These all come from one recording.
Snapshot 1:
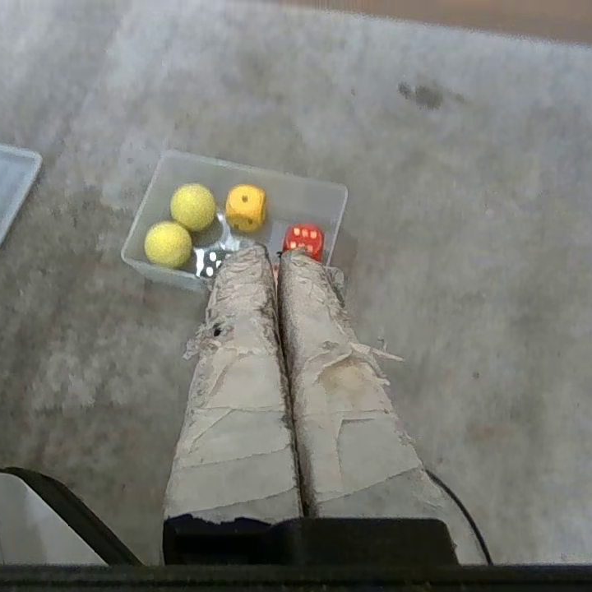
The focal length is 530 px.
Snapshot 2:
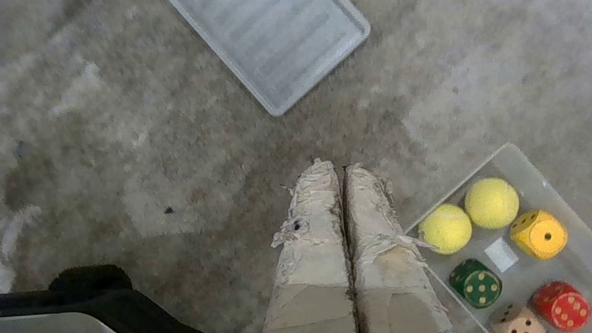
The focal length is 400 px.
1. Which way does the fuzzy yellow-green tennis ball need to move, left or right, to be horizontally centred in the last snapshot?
Left.
